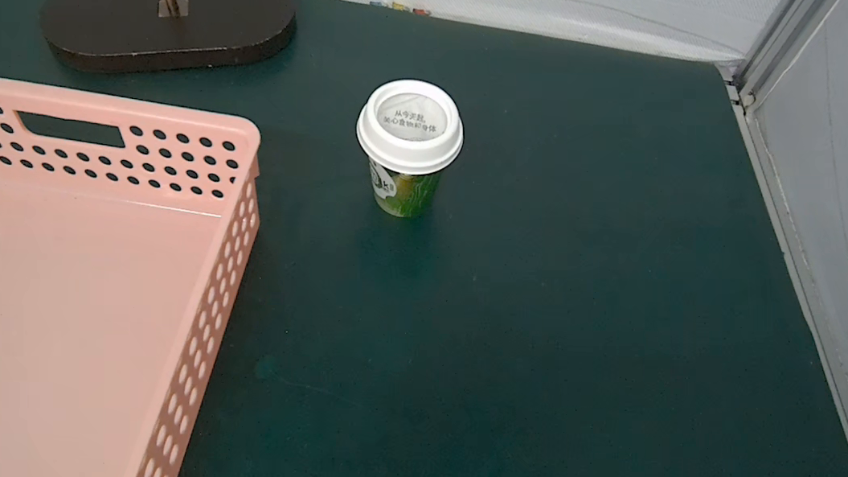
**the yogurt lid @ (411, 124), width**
About 0.071 m across.

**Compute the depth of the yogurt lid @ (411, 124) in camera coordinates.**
I'd say 0.375 m.

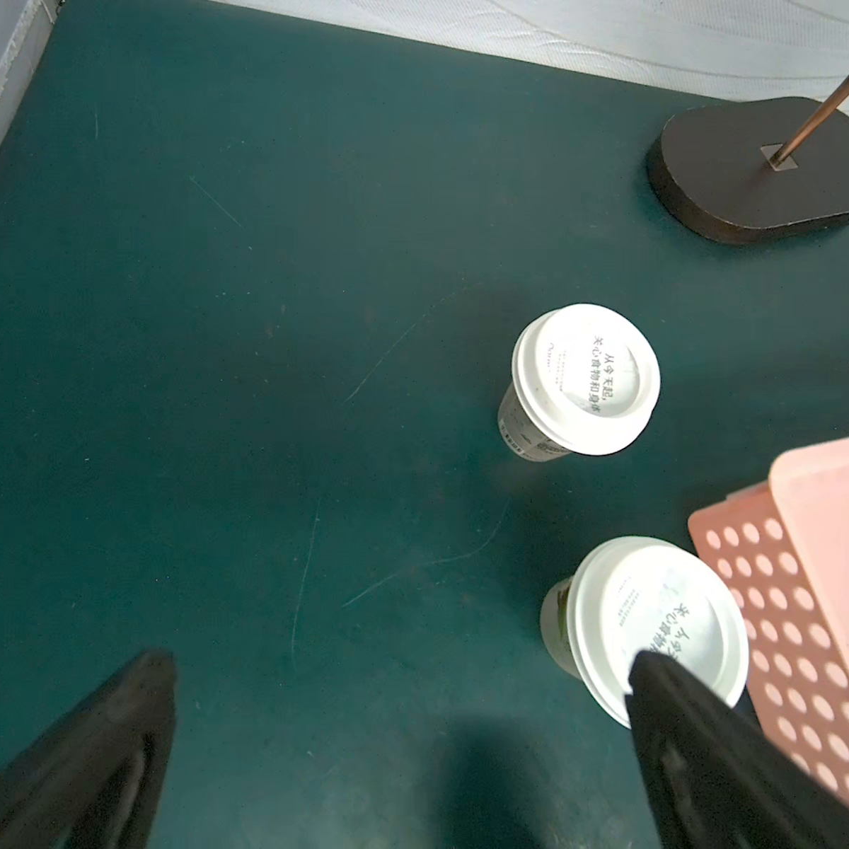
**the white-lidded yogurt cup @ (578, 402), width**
About 0.067 m across.

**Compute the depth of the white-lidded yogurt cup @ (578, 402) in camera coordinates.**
I'd say 0.236 m.

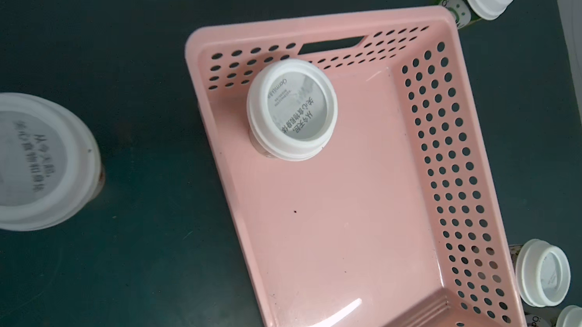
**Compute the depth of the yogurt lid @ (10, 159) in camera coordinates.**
I'd say 0.146 m.

